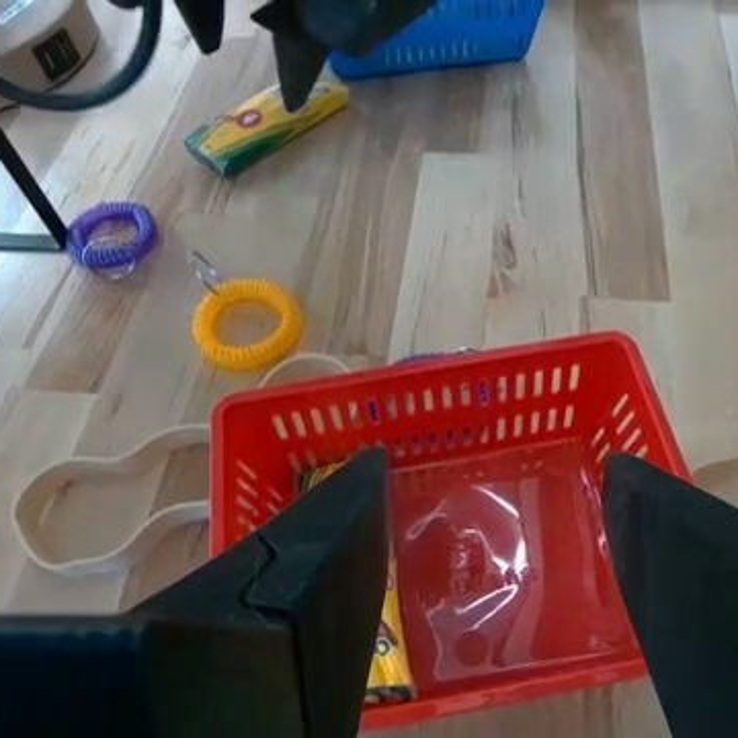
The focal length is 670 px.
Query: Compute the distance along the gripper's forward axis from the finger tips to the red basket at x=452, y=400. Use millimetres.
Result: Approx. 137 millimetres.
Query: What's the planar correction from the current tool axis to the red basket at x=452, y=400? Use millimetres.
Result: Left: 4 millimetres; down: 40 millimetres.
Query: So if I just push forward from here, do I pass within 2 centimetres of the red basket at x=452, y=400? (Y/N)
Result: N.
